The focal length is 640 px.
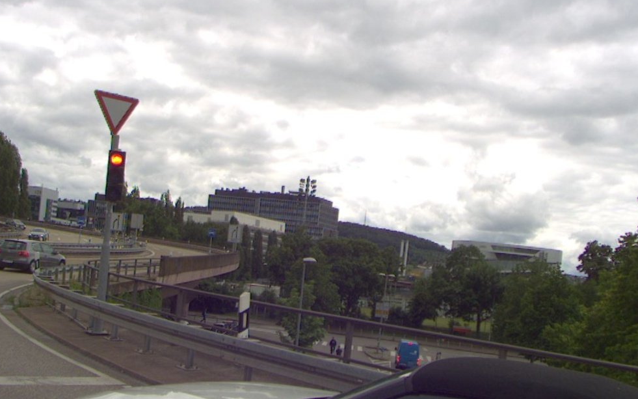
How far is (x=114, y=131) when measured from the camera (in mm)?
11957

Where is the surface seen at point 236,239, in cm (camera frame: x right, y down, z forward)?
(-786, 361, 6028)

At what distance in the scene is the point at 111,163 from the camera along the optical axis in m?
11.5

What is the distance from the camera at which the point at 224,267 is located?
52085 mm

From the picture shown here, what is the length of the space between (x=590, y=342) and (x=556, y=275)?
31.4m

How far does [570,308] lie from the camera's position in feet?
168

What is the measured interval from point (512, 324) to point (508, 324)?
7.94m

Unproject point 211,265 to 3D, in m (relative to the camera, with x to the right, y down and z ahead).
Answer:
(-7.95, 4.71, 46.76)

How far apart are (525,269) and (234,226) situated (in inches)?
1109

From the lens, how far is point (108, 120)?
1190 centimetres

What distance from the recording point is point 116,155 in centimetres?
1149

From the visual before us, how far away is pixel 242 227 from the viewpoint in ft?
197

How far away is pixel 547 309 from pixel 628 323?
2810 cm

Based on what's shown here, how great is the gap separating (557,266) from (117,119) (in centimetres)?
4827

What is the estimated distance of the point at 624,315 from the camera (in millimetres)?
23212

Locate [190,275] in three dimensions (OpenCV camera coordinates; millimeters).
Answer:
(-8333, 4662, 40697)

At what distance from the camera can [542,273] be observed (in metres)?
60.5
